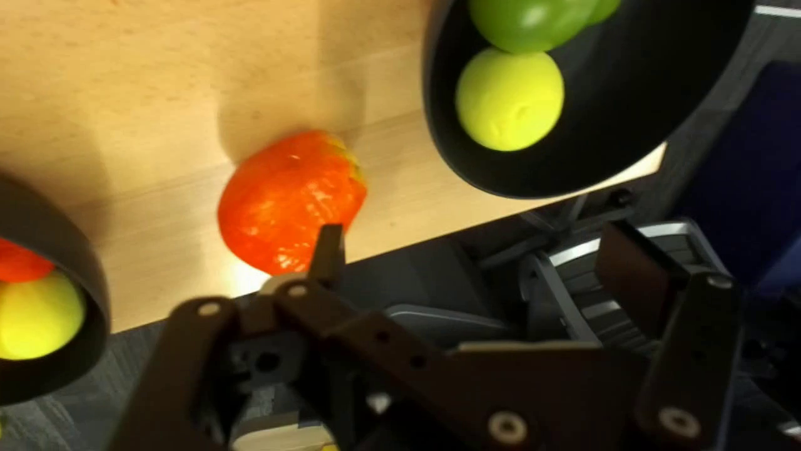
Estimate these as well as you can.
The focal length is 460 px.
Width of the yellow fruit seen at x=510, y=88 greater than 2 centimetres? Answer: yes
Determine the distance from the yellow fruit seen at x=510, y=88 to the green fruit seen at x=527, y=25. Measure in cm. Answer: 3.2 centimetres
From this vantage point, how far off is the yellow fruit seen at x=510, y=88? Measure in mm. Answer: 241 millimetres
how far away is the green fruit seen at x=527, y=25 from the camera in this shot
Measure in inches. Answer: 8.6 inches
